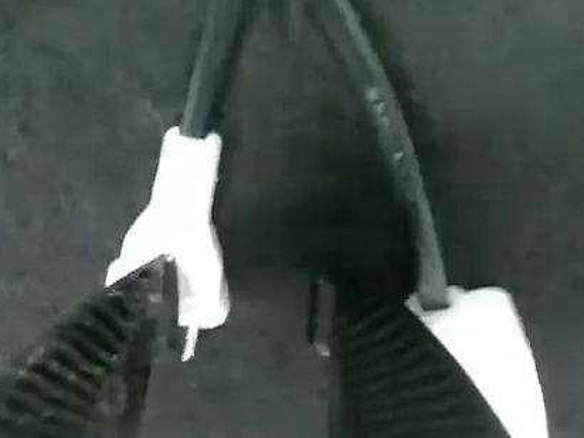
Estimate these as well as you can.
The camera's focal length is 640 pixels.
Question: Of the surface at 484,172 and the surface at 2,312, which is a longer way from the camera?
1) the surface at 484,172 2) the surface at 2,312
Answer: 2)

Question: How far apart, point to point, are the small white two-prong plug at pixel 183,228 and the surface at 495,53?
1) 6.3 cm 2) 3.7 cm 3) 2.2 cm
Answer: 1)

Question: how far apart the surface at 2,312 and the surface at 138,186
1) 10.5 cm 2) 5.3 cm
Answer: 2)

